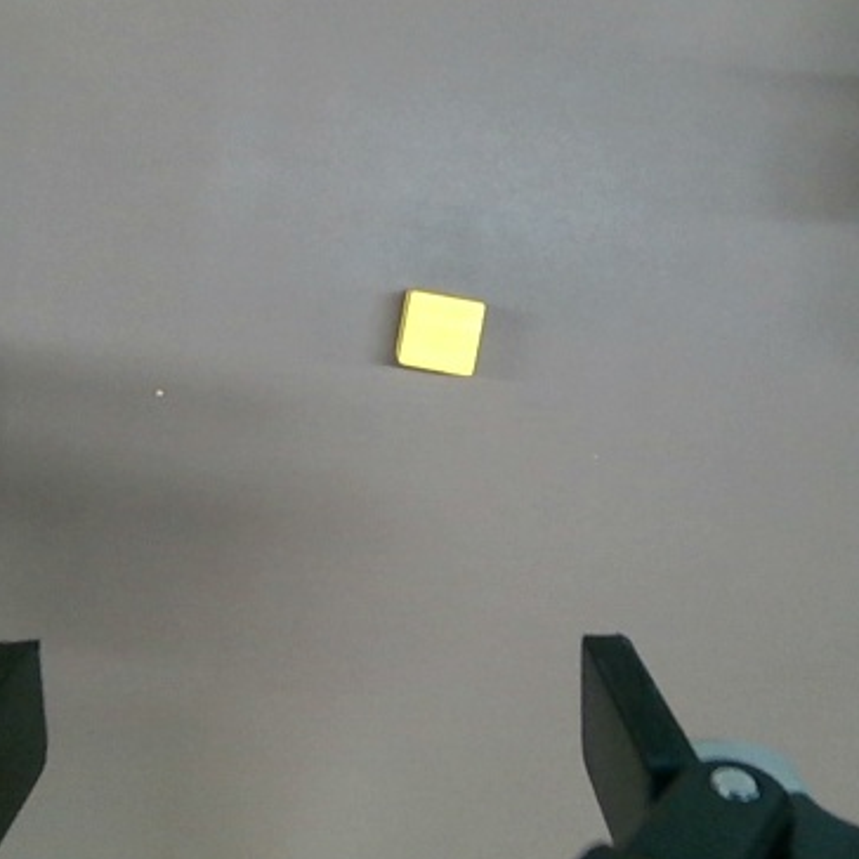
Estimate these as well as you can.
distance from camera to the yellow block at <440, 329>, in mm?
596mm
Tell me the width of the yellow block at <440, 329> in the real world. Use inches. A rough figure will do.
2in
